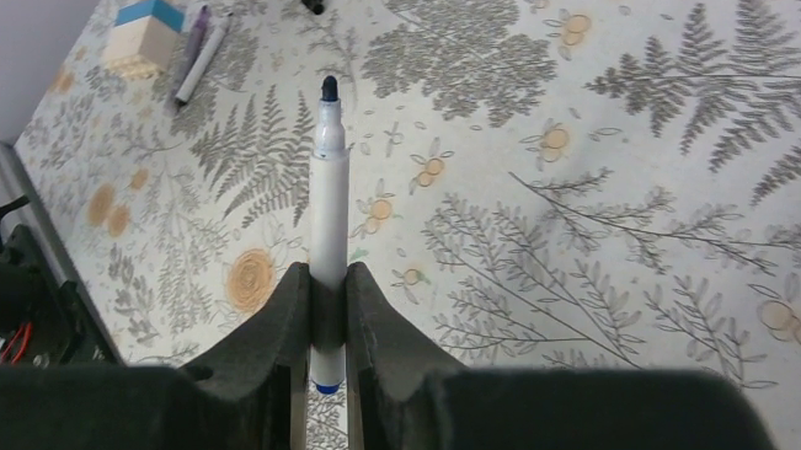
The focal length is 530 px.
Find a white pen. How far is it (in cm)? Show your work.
Pixel: (219, 33)
Opposite edges: (178, 103), (230, 14)
Span in the image = √((230 − 178)² + (103 − 14)²) = 103 px
True span ≈ 8.5 cm
Distance = focal length × true span ÷ span in the image = 530 × 8.5 ÷ 103 = 43.7 cm
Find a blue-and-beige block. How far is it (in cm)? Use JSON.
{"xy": [143, 36], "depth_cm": 45.6}
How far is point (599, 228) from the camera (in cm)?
21.9
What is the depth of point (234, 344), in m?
0.088
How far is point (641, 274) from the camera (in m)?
0.205
